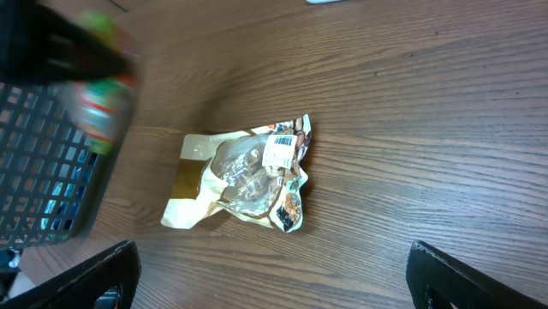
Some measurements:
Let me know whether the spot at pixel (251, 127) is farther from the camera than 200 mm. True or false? true
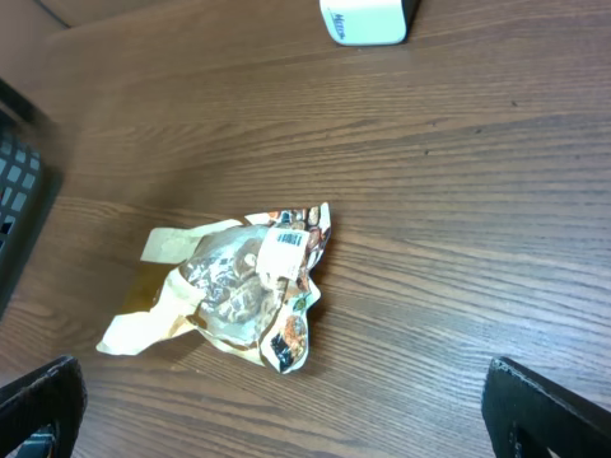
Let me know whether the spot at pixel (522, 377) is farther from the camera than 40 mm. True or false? true
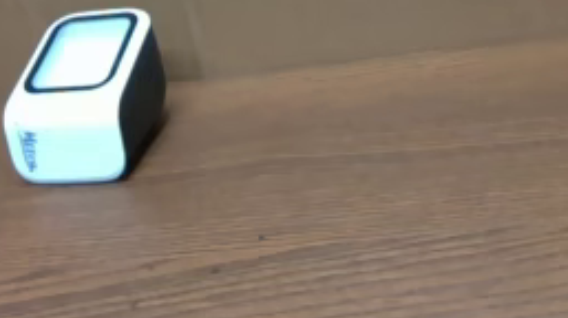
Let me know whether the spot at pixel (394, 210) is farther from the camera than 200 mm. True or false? true
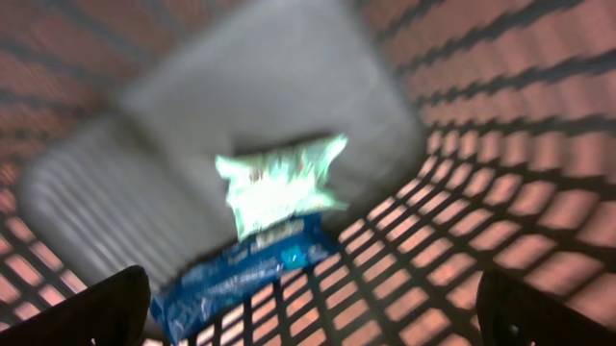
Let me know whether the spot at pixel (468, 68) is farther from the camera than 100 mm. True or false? true
